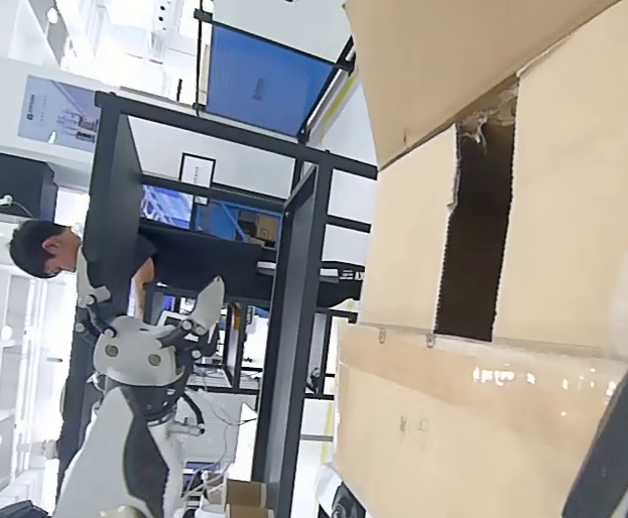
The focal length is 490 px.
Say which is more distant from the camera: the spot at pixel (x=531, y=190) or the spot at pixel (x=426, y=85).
spot at pixel (x=426, y=85)

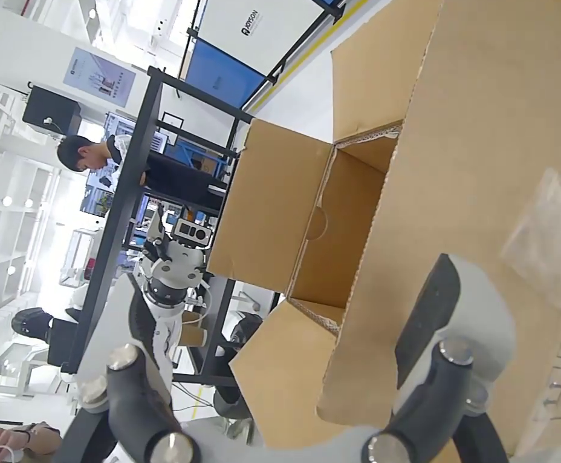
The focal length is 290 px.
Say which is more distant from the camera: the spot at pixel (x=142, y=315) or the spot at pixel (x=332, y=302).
spot at pixel (x=332, y=302)

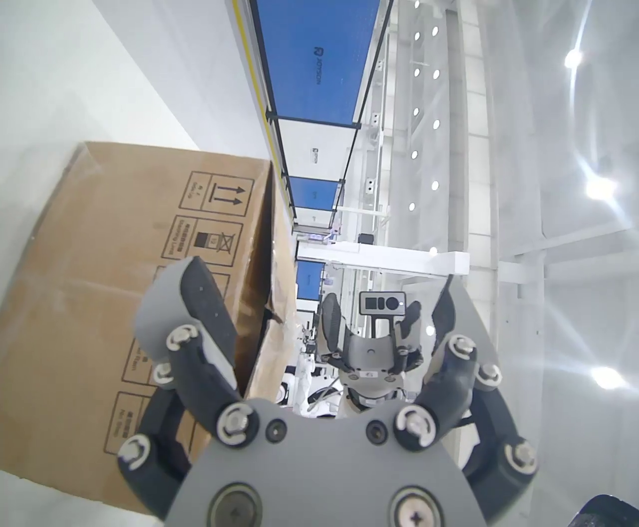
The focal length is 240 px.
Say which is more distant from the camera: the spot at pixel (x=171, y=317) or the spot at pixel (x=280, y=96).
spot at pixel (x=280, y=96)

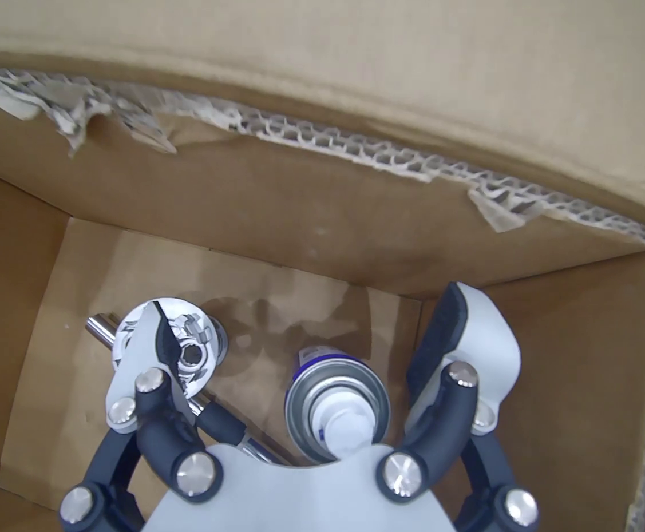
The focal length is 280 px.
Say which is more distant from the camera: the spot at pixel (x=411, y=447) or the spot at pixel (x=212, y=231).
spot at pixel (x=212, y=231)

